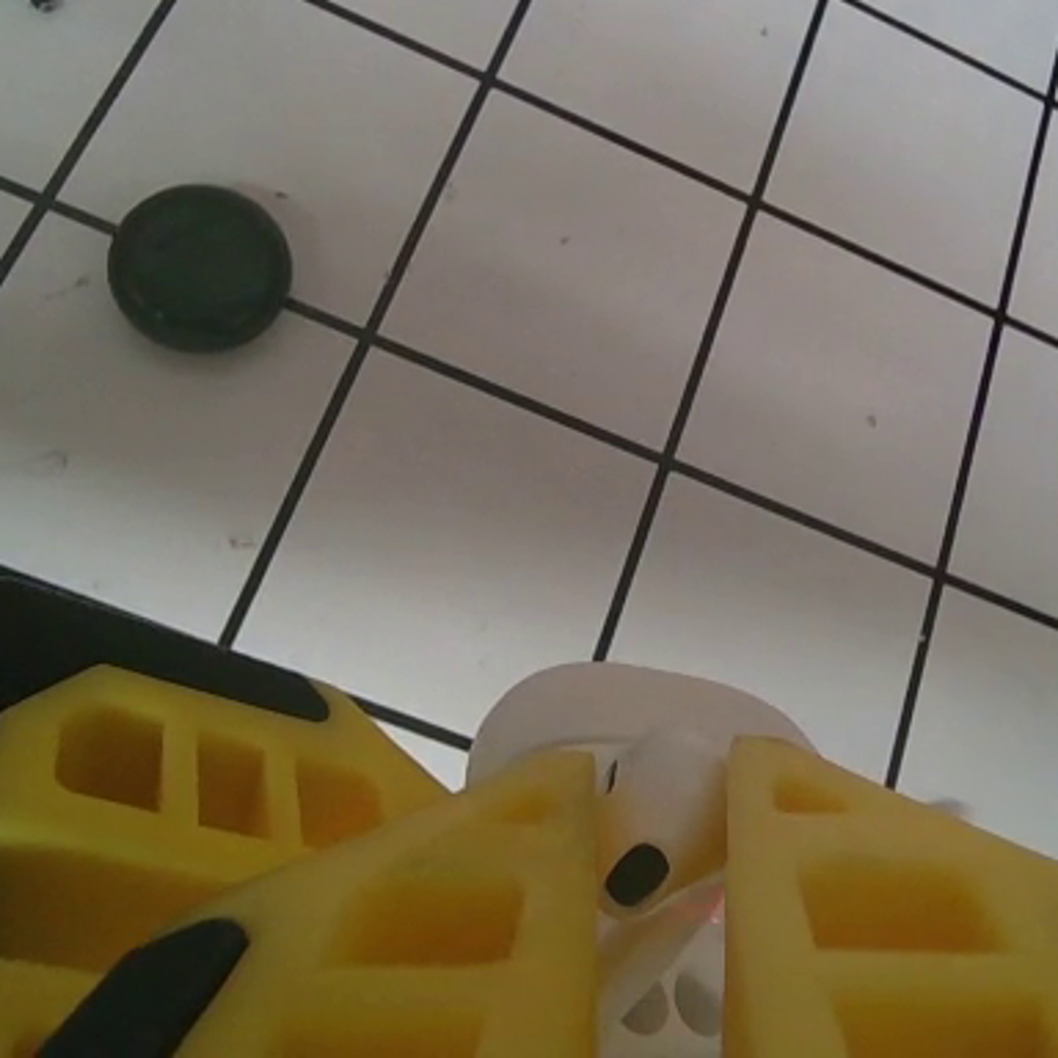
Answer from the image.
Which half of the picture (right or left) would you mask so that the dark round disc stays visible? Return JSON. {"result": "right"}
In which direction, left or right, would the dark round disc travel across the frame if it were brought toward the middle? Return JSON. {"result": "right"}
